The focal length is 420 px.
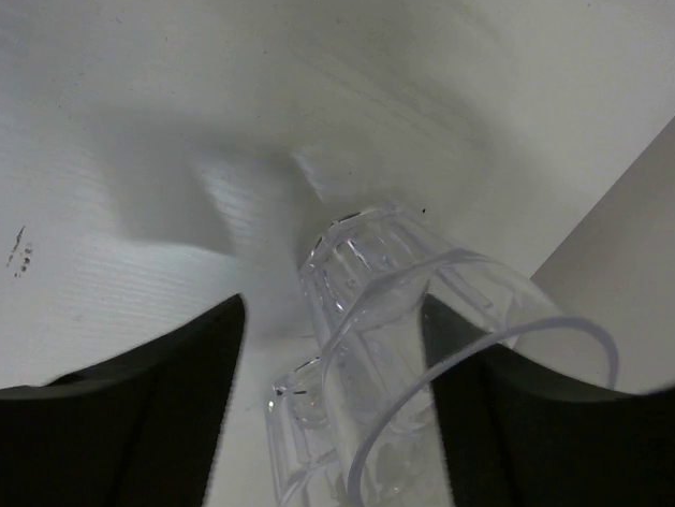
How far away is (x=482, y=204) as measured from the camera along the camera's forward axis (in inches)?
7.57

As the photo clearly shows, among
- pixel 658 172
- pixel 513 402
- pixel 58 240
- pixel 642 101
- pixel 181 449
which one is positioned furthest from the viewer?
pixel 658 172

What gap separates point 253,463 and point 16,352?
0.156 meters

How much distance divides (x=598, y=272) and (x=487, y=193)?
101 millimetres

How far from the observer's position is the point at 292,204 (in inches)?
6.25

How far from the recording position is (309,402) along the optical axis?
206 mm

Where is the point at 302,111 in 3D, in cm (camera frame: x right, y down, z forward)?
(-1.2, -4.7, 13.8)

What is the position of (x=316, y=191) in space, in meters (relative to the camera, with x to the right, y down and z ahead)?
(-0.008, -0.023, 0.159)

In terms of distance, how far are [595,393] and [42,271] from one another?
15.8 cm

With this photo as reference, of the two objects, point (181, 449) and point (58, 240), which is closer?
point (181, 449)

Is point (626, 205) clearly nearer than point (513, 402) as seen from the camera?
No

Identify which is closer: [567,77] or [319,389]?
[567,77]

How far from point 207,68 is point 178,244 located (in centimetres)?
6.2

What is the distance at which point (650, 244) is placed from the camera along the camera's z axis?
0.715 feet

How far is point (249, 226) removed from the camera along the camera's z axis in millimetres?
158

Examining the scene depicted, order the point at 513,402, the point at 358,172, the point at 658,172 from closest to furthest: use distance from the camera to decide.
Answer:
the point at 513,402
the point at 358,172
the point at 658,172

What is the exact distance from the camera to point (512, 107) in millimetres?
166

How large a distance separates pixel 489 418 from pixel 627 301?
0.645 feet

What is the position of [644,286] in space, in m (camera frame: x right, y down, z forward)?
(0.163, 0.017, 0.218)

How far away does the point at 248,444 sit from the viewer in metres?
0.245

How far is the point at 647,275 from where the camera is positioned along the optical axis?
0.217 meters

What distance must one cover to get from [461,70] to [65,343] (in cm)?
17.8

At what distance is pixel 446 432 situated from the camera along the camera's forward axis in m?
0.108
